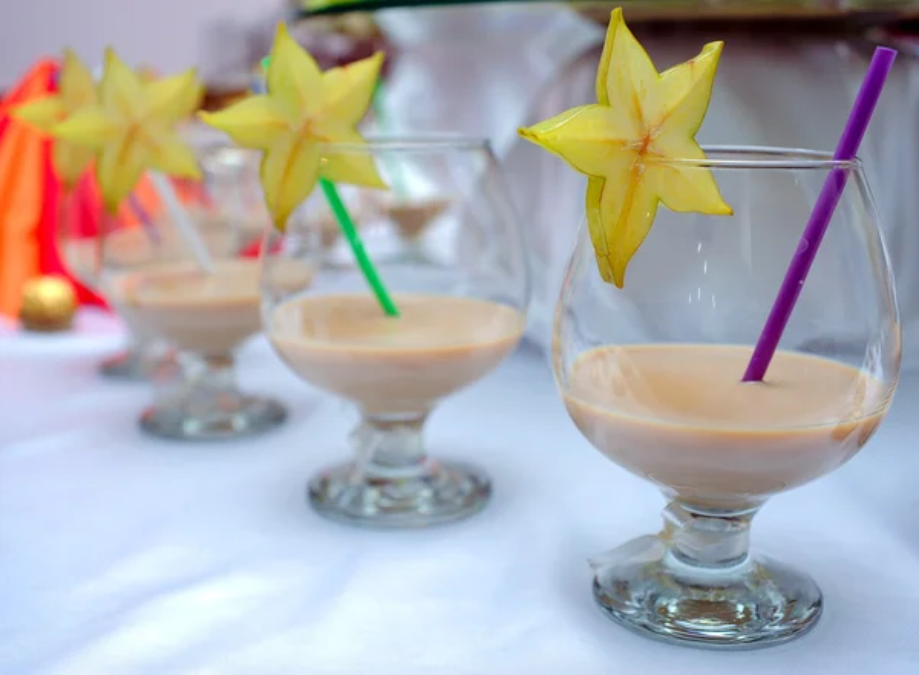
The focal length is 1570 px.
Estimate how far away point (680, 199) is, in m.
0.398
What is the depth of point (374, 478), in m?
0.520
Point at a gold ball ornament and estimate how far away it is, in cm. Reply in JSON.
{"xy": [48, 305], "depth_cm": 75.9}
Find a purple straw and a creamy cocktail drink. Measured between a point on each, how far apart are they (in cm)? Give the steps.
Purple straw: at (820, 216), depth ≈ 40.8 cm
Creamy cocktail drink: at (714, 340), depth ≈ 42.7 cm
Difference in the image plane ≈ 4.1 cm
Depth difference = 42.7 - 40.8 = 1.9 cm
Distance = √(difference in the image plane² + depth difference²) = √(4.1² + 1.9²) = 4.5 cm
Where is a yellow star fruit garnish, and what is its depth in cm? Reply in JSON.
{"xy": [636, 144], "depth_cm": 40.1}
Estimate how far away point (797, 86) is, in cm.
60.5
